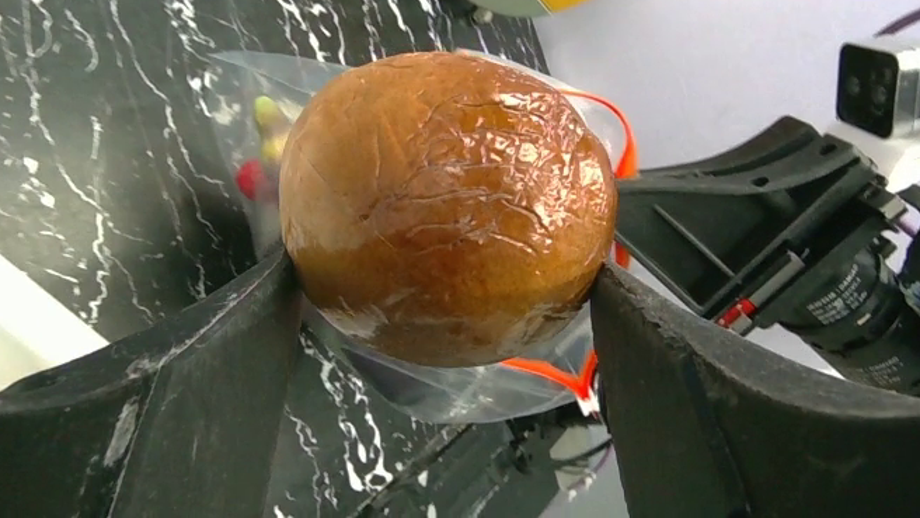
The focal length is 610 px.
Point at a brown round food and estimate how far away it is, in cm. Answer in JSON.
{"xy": [448, 188], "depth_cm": 11.1}
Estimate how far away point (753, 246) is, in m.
0.274
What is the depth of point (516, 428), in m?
0.618
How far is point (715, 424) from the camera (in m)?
0.070
